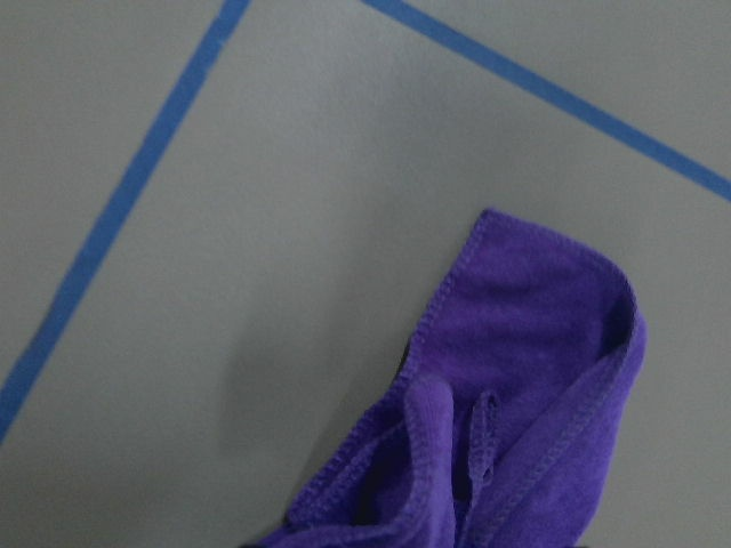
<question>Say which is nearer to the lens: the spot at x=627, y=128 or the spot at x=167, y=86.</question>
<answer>The spot at x=167, y=86.</answer>
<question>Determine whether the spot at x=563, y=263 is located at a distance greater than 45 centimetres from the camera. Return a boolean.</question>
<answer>False</answer>
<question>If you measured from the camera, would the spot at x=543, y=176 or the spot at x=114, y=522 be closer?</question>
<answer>The spot at x=114, y=522.</answer>
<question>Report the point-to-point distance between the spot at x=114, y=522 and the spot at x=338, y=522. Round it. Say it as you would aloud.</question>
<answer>Nine centimetres.</answer>
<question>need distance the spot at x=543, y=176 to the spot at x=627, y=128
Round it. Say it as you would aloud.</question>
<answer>Five centimetres.</answer>
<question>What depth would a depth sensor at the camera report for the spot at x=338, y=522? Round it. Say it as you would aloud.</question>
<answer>Twenty-one centimetres.</answer>
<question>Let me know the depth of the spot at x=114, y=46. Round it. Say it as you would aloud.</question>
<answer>Twenty-two centimetres.</answer>
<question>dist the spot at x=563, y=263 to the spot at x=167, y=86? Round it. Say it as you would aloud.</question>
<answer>Nineteen centimetres.</answer>
